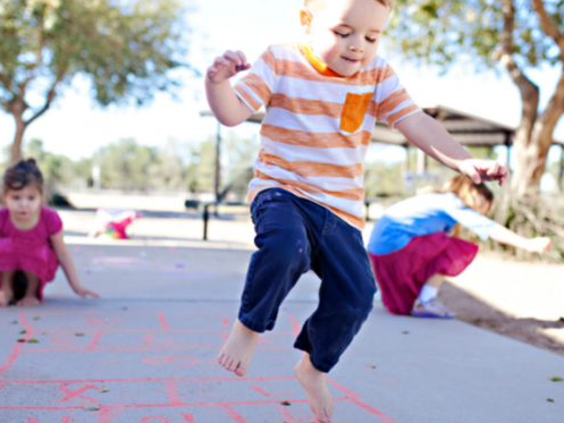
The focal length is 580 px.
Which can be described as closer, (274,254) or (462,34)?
(274,254)

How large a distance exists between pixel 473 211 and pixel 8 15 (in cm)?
1404

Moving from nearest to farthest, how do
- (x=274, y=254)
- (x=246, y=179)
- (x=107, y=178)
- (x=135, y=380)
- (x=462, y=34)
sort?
(x=274, y=254) → (x=135, y=380) → (x=462, y=34) → (x=246, y=179) → (x=107, y=178)

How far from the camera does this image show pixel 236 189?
1701 cm

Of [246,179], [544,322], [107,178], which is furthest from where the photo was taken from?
[107,178]

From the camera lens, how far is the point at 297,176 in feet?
6.39

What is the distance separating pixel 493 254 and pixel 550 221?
106cm

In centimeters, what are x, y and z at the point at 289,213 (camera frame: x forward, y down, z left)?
(187, 1, -3)

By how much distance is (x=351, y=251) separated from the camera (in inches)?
78.7

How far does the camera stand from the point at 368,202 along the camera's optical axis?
13.1 m

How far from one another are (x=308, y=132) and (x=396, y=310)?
2.55m

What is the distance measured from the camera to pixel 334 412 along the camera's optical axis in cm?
216

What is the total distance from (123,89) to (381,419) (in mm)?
16294

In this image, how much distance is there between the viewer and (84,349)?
2.86 meters

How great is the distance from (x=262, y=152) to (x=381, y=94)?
50 cm

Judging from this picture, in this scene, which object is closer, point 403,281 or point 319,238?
point 319,238

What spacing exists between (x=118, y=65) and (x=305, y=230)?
51.5 ft

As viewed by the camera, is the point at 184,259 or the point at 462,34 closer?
the point at 184,259

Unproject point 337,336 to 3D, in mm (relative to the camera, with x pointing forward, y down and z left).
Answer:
(2005, 429, -192)

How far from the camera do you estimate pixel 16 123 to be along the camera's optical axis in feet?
56.8

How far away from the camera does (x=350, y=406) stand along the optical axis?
222 centimetres

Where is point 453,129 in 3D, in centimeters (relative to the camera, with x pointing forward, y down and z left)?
(1560, -221, -464)

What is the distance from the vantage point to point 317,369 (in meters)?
2.04
